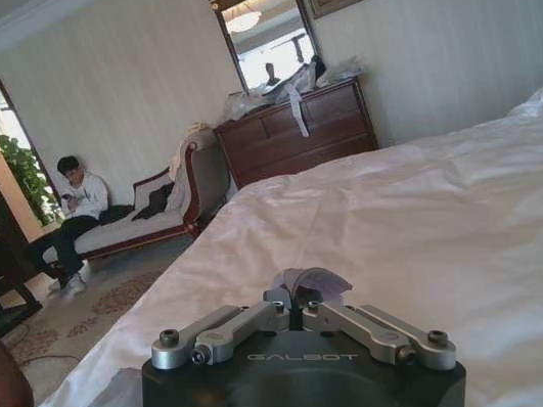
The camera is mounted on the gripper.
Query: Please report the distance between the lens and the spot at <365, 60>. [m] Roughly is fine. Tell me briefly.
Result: Around 3.3 metres.
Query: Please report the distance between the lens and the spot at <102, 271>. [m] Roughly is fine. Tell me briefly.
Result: Around 3.8 metres.
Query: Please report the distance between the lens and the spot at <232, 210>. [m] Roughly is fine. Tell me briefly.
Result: Around 1.4 metres.
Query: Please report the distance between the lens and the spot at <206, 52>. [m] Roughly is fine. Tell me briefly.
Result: Around 3.5 metres.
